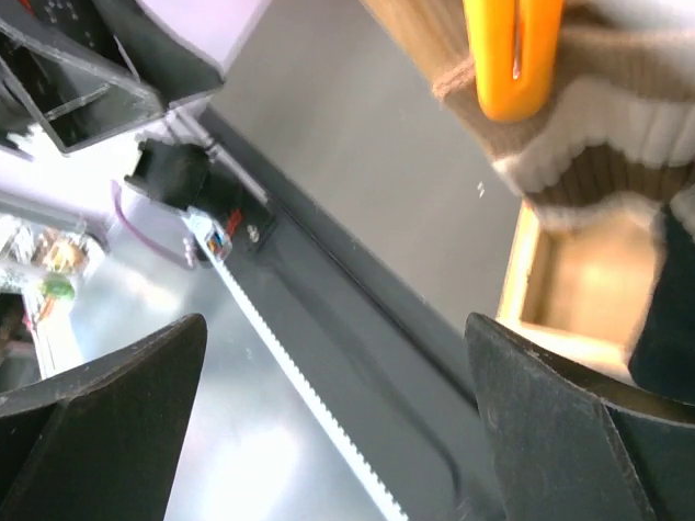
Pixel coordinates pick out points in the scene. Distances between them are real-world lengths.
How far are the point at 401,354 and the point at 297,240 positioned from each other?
20.3 centimetres

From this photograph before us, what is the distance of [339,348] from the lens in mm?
462

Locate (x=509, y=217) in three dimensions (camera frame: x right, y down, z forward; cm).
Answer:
(14.9, -3.9, 39.6)

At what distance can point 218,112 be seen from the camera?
2.389 ft

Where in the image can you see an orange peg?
(512, 53)

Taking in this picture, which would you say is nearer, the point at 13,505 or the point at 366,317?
the point at 13,505

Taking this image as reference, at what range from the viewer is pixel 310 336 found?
48.8cm

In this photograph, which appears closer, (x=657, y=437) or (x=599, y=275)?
(x=657, y=437)

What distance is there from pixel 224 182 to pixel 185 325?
0.484 meters

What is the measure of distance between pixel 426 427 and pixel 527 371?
0.316 meters

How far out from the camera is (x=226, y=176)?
604mm

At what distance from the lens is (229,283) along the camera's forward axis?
59.2 centimetres

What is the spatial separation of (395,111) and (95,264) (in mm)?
671

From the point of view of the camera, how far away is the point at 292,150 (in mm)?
594

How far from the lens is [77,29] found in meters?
0.272

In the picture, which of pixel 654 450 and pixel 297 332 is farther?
pixel 297 332

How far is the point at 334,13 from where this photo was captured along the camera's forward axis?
0.610 metres

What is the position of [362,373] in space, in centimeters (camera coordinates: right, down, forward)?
(1.5, 11.6, 43.9)
